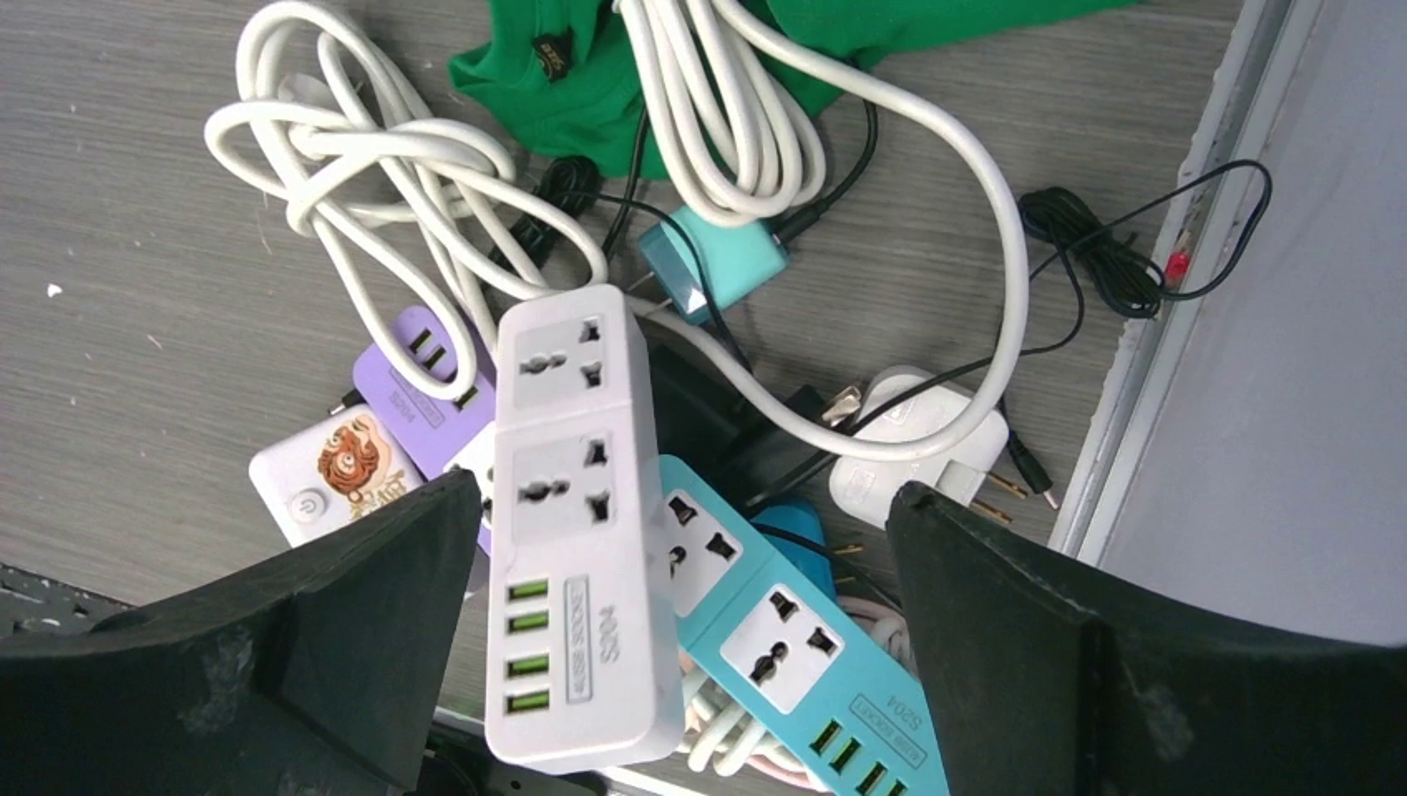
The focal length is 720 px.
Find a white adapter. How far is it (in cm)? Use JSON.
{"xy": [583, 712], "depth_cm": 18.8}
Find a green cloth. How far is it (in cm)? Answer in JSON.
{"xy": [569, 116], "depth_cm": 27.2}
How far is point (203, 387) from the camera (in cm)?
37.6
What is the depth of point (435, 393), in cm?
28.9
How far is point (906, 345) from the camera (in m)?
0.29
